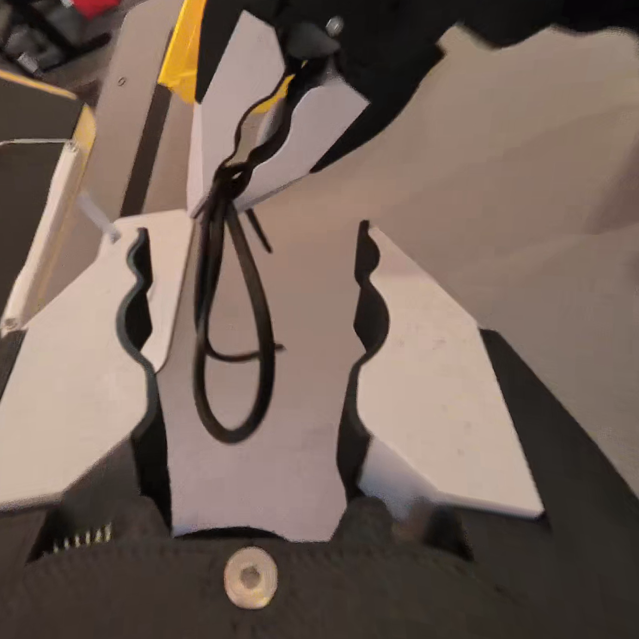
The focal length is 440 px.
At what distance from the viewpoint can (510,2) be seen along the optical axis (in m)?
0.09

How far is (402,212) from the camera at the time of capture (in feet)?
1.47

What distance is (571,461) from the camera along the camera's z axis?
7.4cm

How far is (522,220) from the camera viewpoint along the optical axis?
1.333 feet

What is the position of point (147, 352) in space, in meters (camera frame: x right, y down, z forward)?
(-0.211, 0.036, 0.516)

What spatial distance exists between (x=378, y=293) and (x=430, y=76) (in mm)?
472

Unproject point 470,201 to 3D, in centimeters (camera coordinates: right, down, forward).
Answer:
(13.8, -11.5, 42.8)

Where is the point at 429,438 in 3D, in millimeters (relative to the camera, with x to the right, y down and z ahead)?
(16, 18, 74)

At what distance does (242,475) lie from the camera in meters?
0.44

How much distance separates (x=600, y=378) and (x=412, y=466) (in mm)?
345

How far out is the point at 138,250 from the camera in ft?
0.36

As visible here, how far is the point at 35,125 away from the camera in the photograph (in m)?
0.41

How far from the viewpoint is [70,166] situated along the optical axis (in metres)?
0.40

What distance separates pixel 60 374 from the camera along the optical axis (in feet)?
0.25
